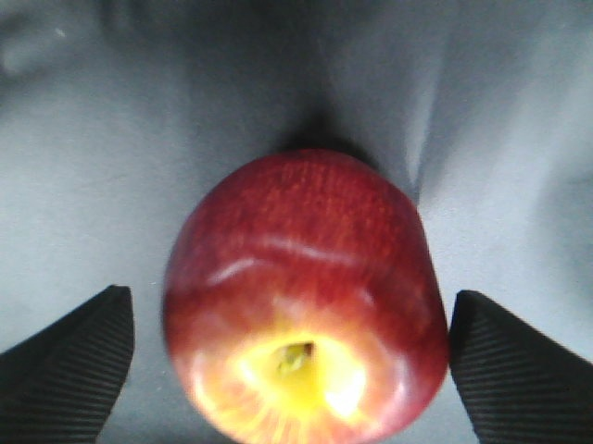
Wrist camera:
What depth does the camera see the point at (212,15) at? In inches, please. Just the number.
5.9

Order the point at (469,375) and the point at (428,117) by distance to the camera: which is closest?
point at (469,375)

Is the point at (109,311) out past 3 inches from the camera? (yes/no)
yes

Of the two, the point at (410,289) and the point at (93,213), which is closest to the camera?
point at (410,289)

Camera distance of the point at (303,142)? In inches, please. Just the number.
6.5

